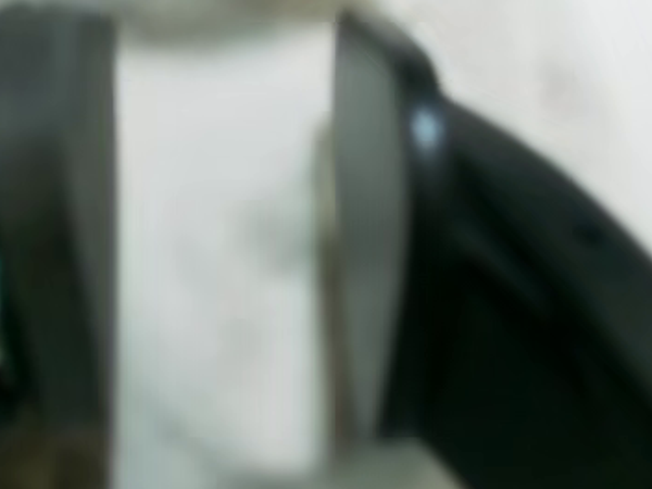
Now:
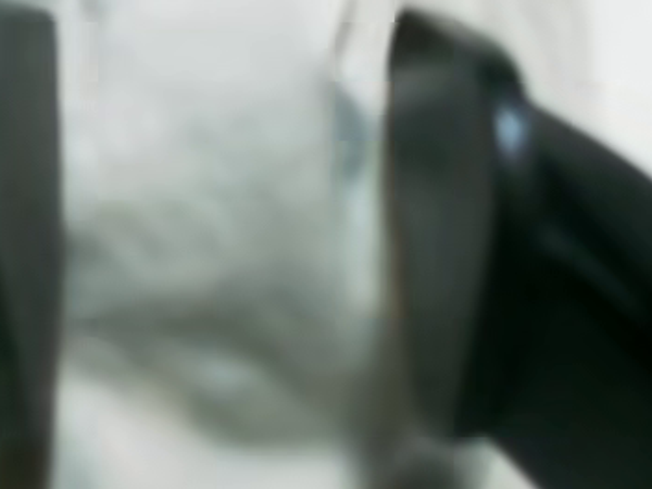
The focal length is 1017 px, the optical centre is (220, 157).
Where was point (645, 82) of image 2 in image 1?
out of view
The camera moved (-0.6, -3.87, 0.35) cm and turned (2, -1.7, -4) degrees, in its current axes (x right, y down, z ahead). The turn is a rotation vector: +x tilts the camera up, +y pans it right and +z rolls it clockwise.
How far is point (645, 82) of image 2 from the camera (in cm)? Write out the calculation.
Match in image 1: out of view, so can't triangulate
Depth: about 16.2 cm
